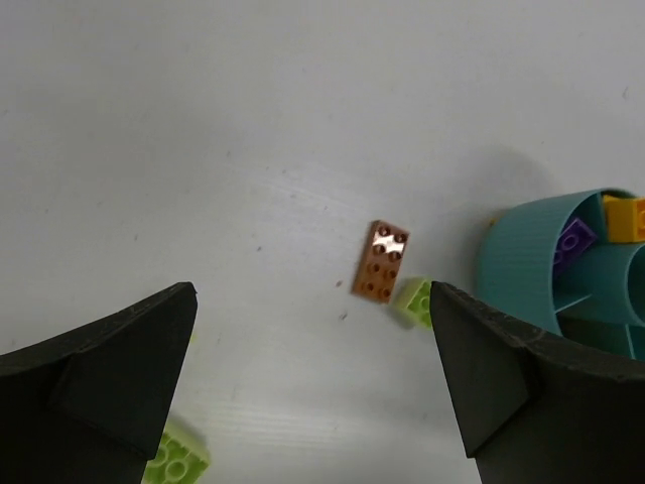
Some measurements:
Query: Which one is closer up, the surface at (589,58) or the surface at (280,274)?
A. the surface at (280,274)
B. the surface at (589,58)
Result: A. the surface at (280,274)
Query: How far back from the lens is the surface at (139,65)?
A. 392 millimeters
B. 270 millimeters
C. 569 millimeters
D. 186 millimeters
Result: B. 270 millimeters
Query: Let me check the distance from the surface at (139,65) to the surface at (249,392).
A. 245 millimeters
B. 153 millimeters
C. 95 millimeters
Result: A. 245 millimeters
